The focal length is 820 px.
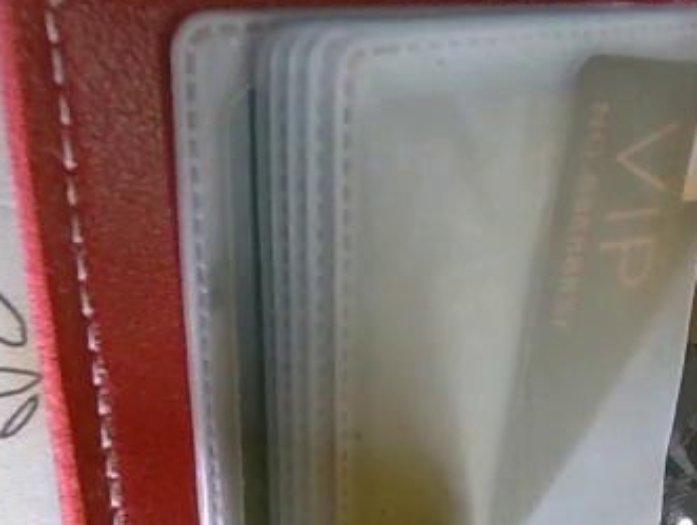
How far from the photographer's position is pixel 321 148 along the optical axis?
67mm

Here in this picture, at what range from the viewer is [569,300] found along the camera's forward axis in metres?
0.09

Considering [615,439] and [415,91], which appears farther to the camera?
[615,439]

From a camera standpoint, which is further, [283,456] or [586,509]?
[586,509]

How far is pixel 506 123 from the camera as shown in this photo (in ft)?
0.25

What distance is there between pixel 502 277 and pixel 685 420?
0.05 meters

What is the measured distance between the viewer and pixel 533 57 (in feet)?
0.24

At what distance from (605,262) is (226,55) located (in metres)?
0.05

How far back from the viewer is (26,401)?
0.240 ft

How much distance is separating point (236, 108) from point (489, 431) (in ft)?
0.14

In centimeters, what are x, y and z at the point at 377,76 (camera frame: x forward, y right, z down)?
(6.6, 0.2, -1.5)

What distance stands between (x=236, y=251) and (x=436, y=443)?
3.0cm

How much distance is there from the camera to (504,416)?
89 mm

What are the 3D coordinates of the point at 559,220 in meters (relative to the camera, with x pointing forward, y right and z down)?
(0.084, 0.022, -0.004)

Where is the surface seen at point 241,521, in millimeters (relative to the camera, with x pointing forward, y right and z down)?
(83, -10, 26)

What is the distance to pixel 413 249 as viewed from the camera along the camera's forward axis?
74mm

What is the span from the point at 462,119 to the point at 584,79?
0.052 feet

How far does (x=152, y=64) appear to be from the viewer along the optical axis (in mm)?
66

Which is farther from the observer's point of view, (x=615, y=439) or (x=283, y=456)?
(x=615, y=439)

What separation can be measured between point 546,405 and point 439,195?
3.2 centimetres

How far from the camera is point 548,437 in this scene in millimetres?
94
